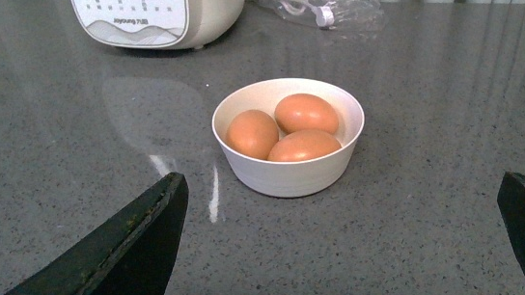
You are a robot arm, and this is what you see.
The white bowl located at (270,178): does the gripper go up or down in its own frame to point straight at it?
Shift down.

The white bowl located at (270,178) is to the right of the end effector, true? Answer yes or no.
no

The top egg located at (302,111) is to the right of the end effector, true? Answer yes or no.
no

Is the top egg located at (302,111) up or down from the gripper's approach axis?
Go down.

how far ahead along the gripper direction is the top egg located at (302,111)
About 198 mm.

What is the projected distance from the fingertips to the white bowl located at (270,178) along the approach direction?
126 mm in the pointing direction.

